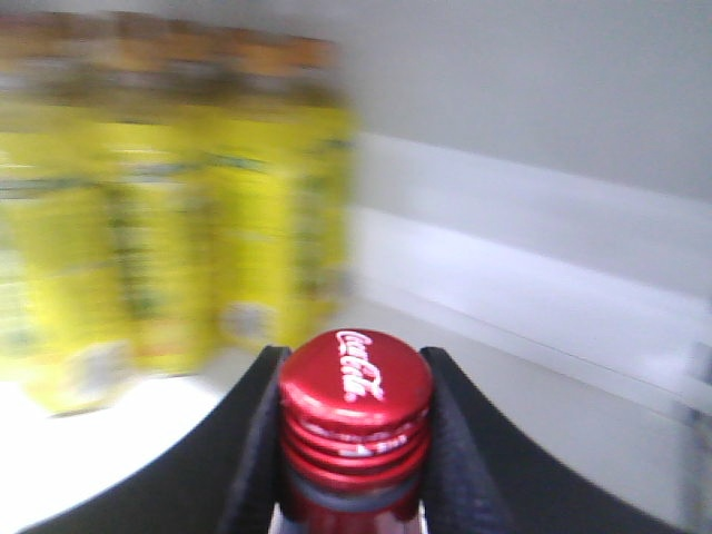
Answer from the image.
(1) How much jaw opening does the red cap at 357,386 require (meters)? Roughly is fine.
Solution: 0.02 m.
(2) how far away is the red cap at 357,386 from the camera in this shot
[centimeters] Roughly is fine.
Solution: 8 cm.
